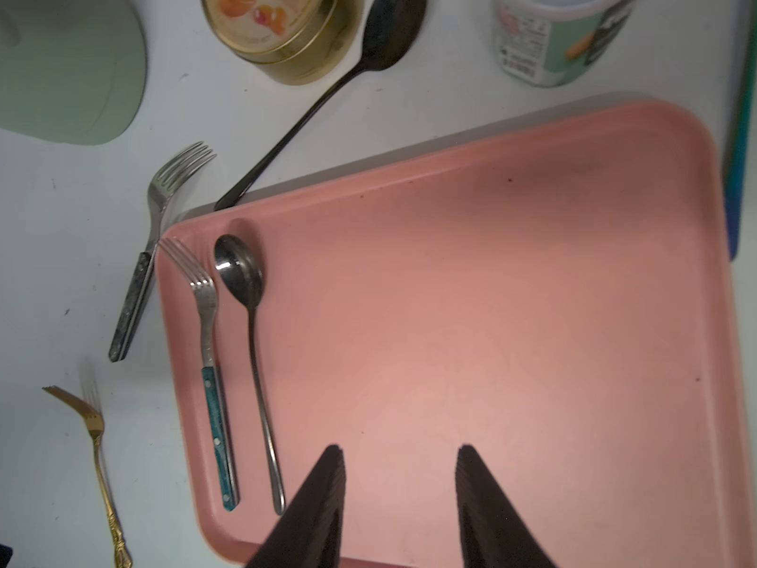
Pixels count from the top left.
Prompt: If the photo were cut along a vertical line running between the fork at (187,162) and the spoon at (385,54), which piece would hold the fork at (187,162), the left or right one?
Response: left

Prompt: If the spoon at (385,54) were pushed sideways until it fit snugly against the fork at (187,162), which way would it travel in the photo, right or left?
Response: left

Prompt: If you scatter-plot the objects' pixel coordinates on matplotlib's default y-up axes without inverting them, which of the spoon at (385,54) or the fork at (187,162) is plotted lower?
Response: the spoon

